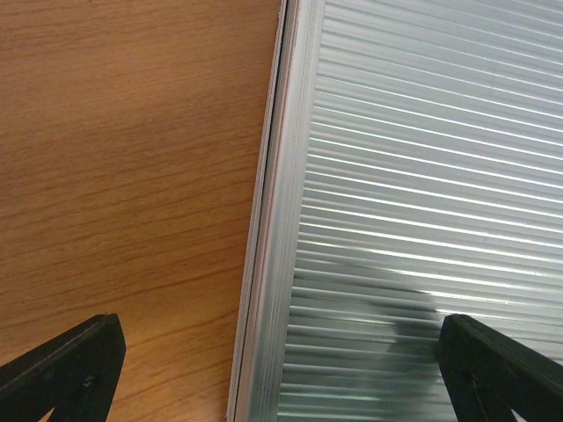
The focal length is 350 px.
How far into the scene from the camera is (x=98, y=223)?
144 mm

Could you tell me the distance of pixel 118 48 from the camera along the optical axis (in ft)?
0.51

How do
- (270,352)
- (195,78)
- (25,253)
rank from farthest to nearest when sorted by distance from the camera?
(195,78), (25,253), (270,352)

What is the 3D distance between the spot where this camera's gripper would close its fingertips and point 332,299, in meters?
0.02

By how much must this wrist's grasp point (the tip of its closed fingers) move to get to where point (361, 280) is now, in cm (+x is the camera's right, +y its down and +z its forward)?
(2.3, -1.5, 0.3)

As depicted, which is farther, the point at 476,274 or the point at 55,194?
the point at 55,194

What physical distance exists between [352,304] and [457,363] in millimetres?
29

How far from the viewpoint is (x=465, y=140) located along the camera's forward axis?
4.65 inches

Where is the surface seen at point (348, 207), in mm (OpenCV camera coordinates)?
(21, -1, 104)

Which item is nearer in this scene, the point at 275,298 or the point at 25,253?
the point at 275,298

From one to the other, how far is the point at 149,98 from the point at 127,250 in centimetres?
6.9

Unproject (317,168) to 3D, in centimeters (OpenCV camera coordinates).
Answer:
(1.2, -1.4, 10.6)

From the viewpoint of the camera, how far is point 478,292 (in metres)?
0.11

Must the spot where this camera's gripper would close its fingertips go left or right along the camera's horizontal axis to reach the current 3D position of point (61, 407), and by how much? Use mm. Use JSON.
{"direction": "left", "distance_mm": 51}

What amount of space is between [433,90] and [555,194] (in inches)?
2.23

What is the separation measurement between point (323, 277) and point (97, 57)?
0.461 ft

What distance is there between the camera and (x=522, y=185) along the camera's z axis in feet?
0.39

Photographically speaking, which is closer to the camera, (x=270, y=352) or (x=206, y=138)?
(x=270, y=352)

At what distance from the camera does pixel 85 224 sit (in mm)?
143

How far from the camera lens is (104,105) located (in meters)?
0.15

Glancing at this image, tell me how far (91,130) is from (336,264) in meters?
0.12

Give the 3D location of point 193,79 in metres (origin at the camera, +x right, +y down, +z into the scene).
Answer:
(-0.040, -0.062, 0.160)

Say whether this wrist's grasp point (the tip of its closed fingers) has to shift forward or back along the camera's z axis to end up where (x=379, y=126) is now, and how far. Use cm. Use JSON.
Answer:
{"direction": "forward", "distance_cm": 1.8}

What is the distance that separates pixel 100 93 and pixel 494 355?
169mm

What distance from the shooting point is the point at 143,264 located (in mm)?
145

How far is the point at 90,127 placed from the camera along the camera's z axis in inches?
5.85

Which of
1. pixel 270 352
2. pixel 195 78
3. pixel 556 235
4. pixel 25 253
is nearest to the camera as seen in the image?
pixel 270 352
